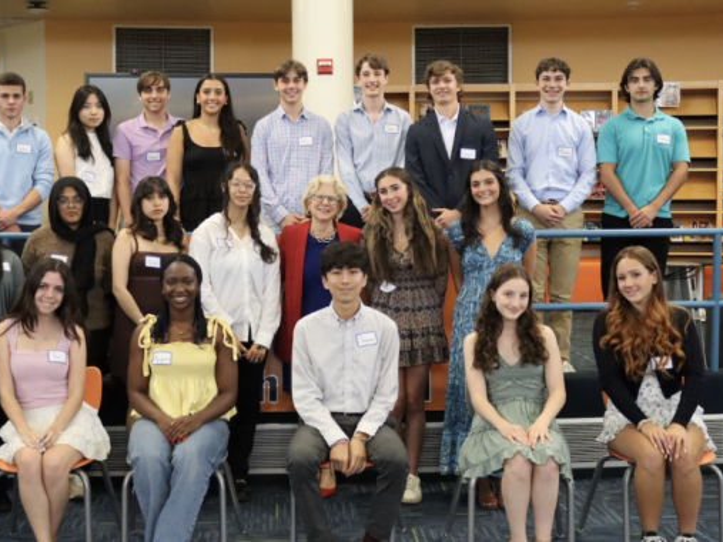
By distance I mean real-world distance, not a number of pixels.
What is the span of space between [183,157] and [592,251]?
5724mm

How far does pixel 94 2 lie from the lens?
7532 mm

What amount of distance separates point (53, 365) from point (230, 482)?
77 centimetres

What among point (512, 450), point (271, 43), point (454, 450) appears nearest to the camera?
point (512, 450)

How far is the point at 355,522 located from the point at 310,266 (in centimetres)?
103

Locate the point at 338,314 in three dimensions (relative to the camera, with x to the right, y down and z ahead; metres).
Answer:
(-0.08, 0.16, 3.19)

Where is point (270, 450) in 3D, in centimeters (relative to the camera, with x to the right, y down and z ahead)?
(-40, 79, 383)

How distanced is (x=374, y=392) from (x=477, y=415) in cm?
38

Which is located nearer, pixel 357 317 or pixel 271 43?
pixel 357 317

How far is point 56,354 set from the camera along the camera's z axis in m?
3.05

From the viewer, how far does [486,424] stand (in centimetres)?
316

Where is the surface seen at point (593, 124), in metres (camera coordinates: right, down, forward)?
(2.21, -1.39, 8.53)

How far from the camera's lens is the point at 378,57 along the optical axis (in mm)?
4081

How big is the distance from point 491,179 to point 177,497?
5.52 feet

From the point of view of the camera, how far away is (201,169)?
401cm

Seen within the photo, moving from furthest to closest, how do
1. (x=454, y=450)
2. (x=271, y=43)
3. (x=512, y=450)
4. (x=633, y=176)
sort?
(x=271, y=43)
(x=633, y=176)
(x=454, y=450)
(x=512, y=450)

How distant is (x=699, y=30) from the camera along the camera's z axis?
345 inches

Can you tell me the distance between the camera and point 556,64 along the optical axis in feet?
14.1

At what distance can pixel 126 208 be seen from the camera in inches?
160

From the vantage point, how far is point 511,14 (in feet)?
28.2

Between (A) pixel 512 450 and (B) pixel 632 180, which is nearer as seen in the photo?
(A) pixel 512 450

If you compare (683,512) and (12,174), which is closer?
(683,512)

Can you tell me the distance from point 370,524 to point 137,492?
0.79 m
